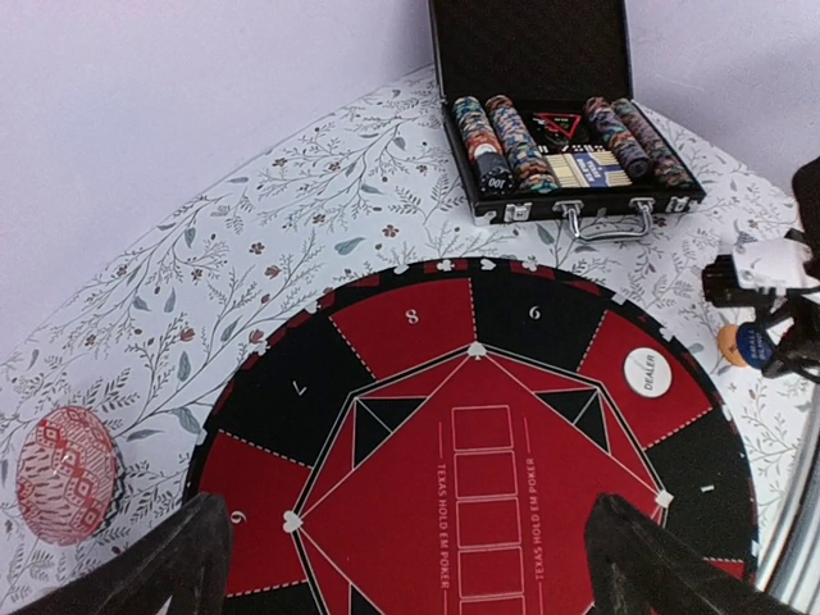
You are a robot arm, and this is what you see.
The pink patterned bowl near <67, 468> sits 37.3 cm from the gripper's fingertips.
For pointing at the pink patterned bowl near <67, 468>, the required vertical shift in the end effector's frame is down.
